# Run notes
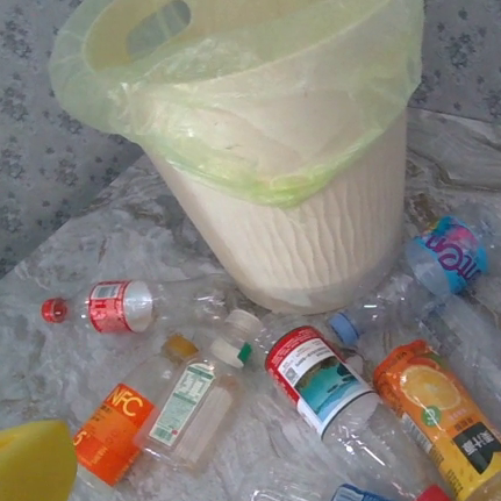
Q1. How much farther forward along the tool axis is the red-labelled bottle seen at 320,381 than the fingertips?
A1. ~24.0 cm

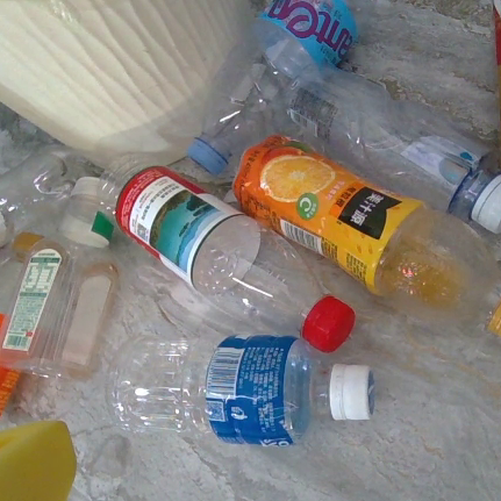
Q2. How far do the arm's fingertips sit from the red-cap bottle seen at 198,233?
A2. ~21.8 cm

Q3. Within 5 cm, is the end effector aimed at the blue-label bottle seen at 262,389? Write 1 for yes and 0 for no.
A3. 0

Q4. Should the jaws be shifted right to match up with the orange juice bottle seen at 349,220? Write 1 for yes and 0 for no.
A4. 1

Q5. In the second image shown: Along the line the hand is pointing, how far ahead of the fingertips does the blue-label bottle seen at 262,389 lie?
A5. ~12.2 cm

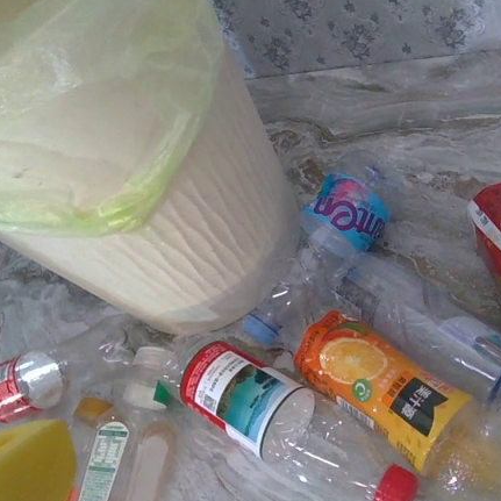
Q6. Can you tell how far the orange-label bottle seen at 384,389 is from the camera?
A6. ~30.8 cm

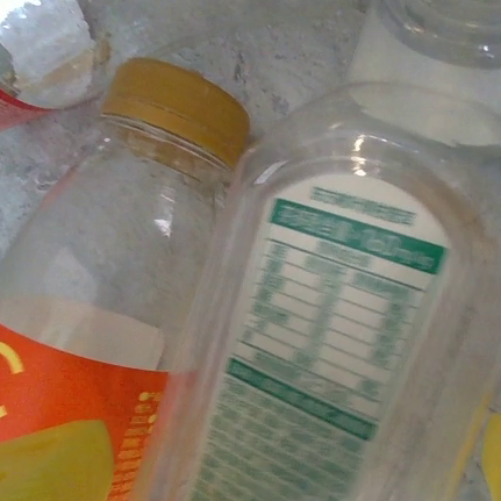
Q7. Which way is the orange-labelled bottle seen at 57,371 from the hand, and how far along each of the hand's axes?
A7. left: 5.1 cm, then up: 1.1 cm, then forward: 0.8 cm

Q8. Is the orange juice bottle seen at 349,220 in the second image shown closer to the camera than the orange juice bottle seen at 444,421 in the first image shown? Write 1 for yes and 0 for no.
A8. 1

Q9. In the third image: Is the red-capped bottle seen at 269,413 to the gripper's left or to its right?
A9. left

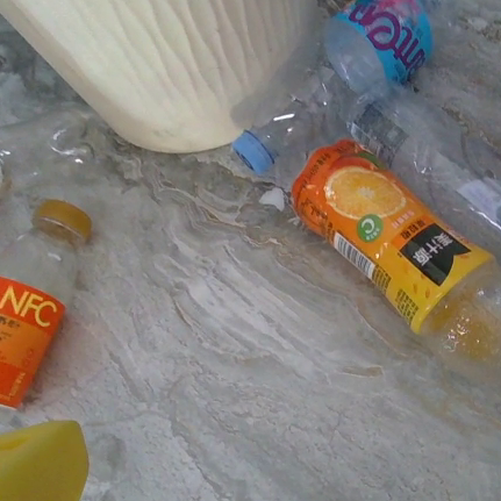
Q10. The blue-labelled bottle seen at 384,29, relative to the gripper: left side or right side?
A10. right

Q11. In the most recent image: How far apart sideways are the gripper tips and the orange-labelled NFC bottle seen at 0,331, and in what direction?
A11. left: 18.9 cm

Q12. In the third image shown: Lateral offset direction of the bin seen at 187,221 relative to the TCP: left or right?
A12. left

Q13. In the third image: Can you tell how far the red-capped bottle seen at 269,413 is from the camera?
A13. ~32.4 cm

